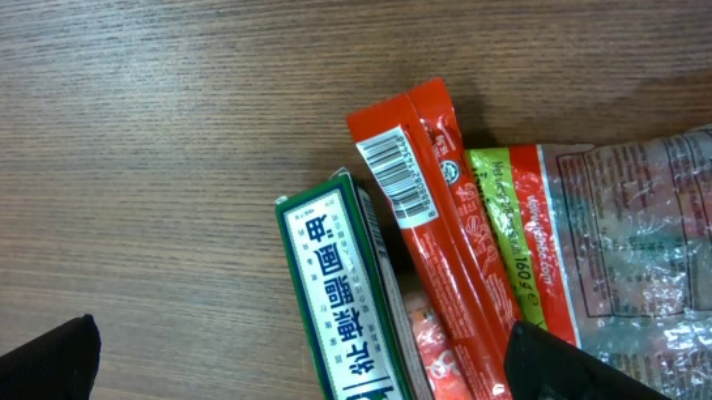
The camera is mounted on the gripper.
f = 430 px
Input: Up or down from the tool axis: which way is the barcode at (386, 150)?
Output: up
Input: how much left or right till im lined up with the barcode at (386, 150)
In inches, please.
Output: 1 inch right
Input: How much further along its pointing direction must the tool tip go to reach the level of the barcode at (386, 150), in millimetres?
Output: 63 millimetres
